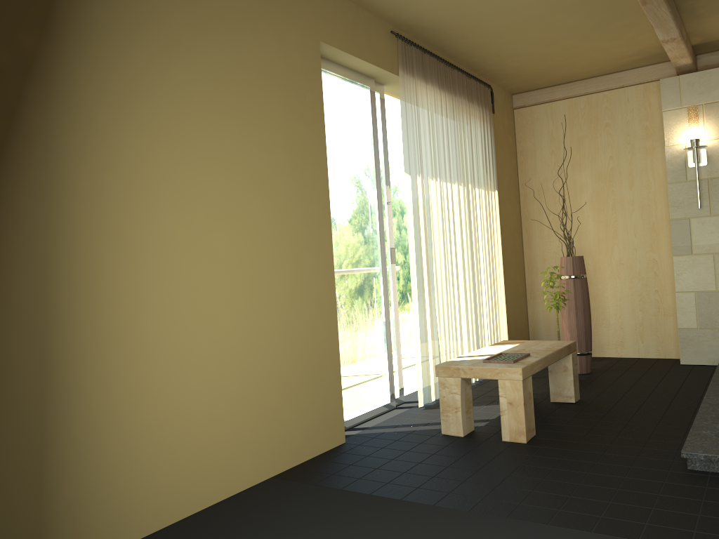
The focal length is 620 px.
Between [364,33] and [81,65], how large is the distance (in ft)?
6.99

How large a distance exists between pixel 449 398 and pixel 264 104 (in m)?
1.90

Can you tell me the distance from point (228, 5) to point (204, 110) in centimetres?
58

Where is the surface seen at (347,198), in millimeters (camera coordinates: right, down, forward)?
(-80, -400, 4030)

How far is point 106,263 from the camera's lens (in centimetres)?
235

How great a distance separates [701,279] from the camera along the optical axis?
16.9ft

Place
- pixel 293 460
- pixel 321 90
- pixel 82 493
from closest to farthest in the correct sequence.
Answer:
pixel 82 493 < pixel 293 460 < pixel 321 90

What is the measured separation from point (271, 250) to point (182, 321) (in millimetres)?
659

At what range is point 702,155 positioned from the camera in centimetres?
512

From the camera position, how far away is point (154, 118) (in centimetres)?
258

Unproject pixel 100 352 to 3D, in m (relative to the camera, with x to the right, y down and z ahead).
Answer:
(-0.96, 0.34, 2.31)

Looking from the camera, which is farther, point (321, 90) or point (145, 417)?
point (321, 90)

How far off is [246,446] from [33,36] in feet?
6.26

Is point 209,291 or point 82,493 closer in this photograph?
point 82,493

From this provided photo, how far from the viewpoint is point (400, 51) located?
4.31 meters

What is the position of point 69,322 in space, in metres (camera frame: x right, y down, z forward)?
(-1.03, 0.22, 2.21)

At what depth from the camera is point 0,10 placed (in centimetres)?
208

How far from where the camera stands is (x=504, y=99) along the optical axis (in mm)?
6136

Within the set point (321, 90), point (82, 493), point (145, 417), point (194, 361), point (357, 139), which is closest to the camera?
point (82, 493)

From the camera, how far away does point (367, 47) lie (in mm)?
4033

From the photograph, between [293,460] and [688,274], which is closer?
[293,460]

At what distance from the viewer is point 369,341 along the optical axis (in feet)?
13.6

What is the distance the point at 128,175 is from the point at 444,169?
281cm
